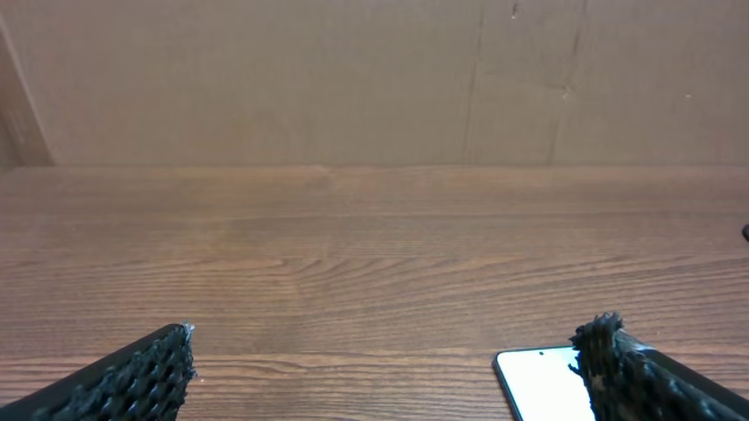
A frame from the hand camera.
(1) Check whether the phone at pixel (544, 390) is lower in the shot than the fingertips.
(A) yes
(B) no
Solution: (A)
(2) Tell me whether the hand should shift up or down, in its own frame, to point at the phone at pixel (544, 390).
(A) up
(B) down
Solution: (B)
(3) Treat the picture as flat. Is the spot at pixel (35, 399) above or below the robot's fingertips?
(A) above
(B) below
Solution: (B)
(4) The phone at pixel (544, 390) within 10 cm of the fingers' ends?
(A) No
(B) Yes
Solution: (A)
